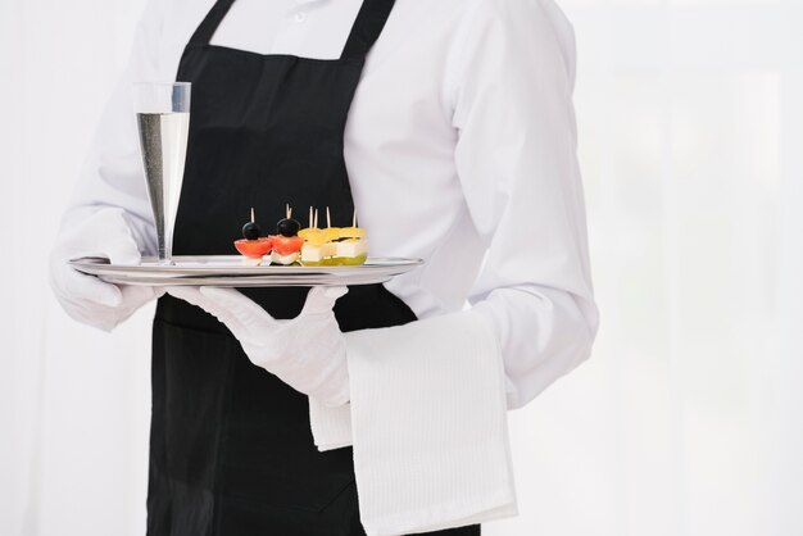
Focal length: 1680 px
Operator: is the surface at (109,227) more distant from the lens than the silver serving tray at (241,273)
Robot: yep
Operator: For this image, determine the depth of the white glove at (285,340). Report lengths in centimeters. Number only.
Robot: 179.4
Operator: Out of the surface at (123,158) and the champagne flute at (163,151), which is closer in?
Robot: champagne flute at (163,151)
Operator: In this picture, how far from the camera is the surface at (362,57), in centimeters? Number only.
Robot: 207.2
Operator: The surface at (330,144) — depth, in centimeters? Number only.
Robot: 203.7
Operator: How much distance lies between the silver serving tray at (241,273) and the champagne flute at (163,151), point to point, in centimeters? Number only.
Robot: 25.6
